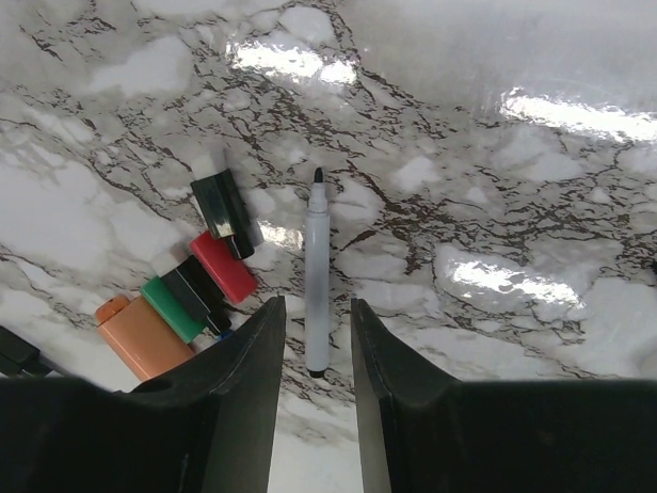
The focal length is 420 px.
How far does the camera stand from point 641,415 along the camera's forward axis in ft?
0.102

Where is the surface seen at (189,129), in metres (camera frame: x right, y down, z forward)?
(-0.051, -0.043, 0.156)

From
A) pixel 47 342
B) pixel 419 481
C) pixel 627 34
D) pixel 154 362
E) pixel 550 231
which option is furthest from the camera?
pixel 47 342

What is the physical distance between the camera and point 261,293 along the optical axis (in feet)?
0.576

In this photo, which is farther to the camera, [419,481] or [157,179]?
[157,179]

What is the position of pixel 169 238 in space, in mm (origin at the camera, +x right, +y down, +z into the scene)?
(-66, -3, 173)

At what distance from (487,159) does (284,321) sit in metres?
0.090

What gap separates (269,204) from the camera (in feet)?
0.530

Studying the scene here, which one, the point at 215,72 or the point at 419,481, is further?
the point at 215,72

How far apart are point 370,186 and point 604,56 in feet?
0.274

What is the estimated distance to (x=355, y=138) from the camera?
14.8 cm

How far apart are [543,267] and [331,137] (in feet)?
0.303

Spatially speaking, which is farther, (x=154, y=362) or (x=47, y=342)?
(x=47, y=342)

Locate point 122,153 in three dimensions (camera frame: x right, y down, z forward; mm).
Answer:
(-80, -36, 163)

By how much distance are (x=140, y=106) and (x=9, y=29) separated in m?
0.052

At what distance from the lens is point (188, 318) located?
0.175m

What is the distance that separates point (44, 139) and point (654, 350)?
0.253m

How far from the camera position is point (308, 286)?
0.162 meters

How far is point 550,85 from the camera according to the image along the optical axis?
134 millimetres

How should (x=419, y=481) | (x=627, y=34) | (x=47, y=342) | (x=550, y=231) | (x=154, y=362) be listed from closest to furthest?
(x=419, y=481) < (x=627, y=34) < (x=550, y=231) < (x=154, y=362) < (x=47, y=342)

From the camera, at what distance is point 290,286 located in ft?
0.566

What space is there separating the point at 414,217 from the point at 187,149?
0.292 ft

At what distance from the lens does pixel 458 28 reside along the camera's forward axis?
0.433 ft
